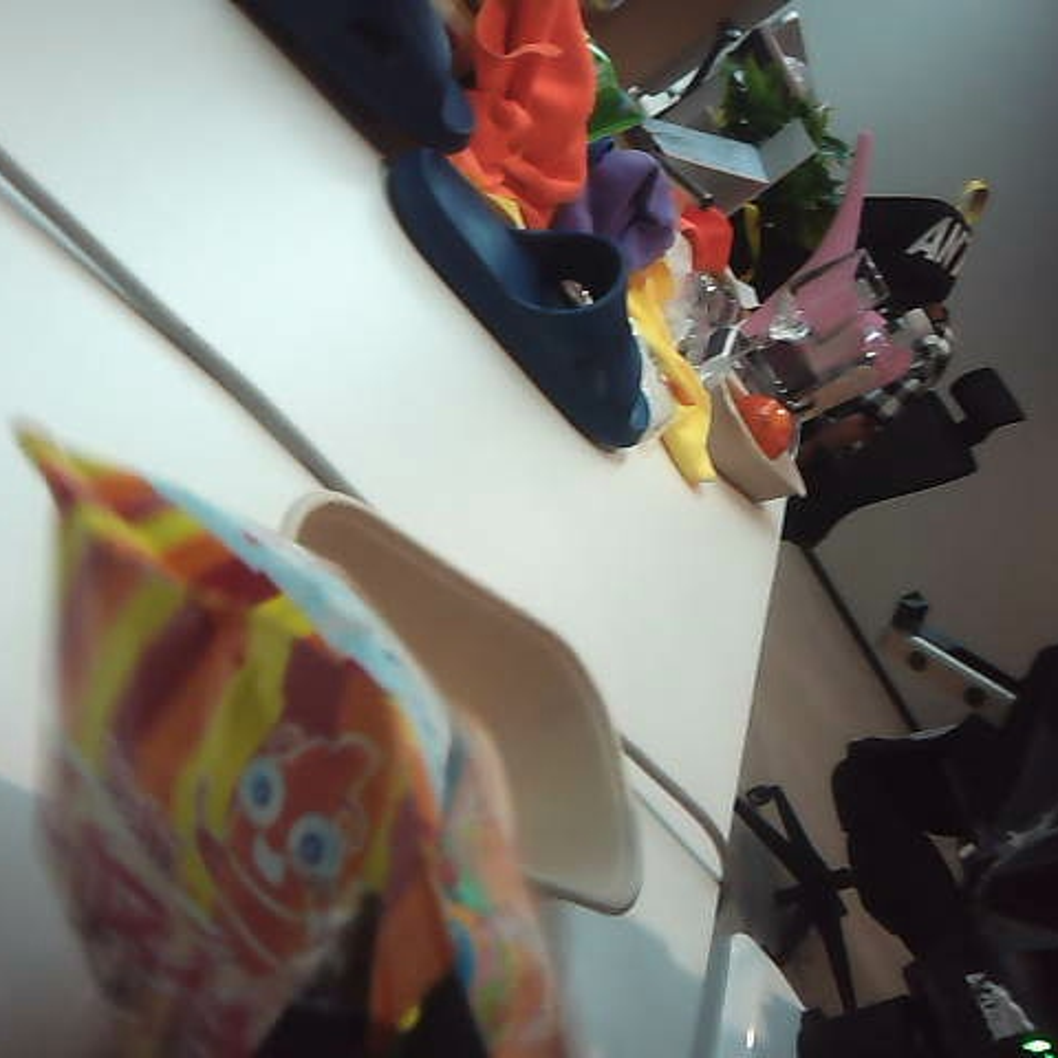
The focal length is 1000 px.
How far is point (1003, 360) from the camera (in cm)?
440.9
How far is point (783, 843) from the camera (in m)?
2.65
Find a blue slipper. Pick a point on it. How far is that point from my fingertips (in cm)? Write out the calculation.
Where the fingertips would meet: at (390, 932), depth ~ 9.5 cm
Blue slipper: at (525, 298), depth ~ 66.7 cm
Ahead = object depth - fingertip depth = 66.7 - 9.5 = 57.2 cm
Right of the fingertips ~ 3.4 cm
Down from the fingertips ~ -19.4 cm
Straight-line distance = sqrt(ahead**2 + right**2 + down**2) = sqrt(57.2**2 + 3.4**2 + (-19.4)**2) = 60.5 cm
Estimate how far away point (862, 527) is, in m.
5.10
